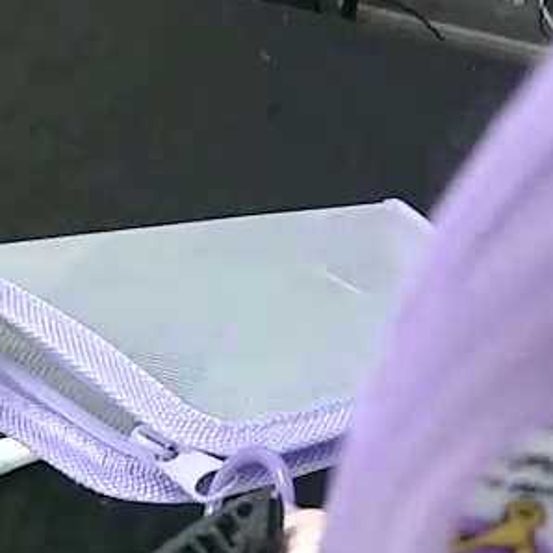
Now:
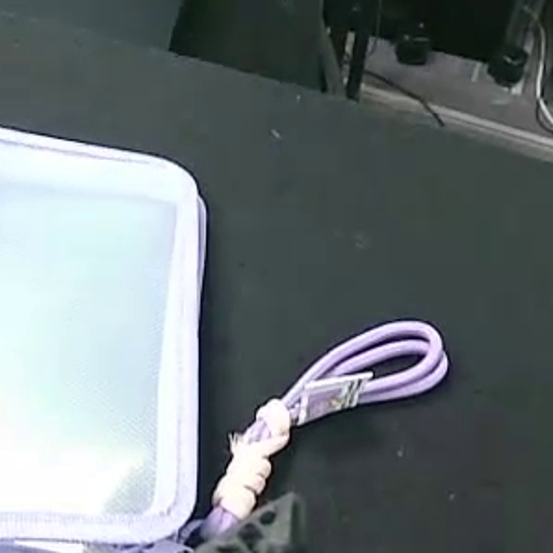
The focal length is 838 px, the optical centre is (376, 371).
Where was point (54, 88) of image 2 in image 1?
[40, 22]
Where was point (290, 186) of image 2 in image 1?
[281, 107]
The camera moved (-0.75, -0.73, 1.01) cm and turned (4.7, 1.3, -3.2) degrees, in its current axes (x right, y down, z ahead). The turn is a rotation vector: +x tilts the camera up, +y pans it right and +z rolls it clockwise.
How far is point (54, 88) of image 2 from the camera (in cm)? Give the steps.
Same point in image 1: (40, 22)
Lens distortion: small
Corrected for the turn = (40, 22) rotated by (-4.7, -1.3, 3.2) degrees = (46, 79)
Parallax in y = 79 - 88 = -9 px, too small to triangulate
Depth by eye: about 42.0 cm
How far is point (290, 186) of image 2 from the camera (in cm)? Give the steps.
Same point in image 1: (281, 107)
Lens distortion: small
Corrected for the turn = (281, 107) rotated by (-4.7, -1.3, 3.2) degrees = (277, 175)
Parallax in x = 277 - 290 = -13 px
Pixels from centre = 277 - 376 = -99 px
Depth = (focal length * move right - pixels from centre * move ahead) / parallax = (838 * (-0.75) - (-99) * 1.01) / (-13) = (-628.5 - (-99.99)) / (-13) = -528.51 / (-13) = 40.7 cm
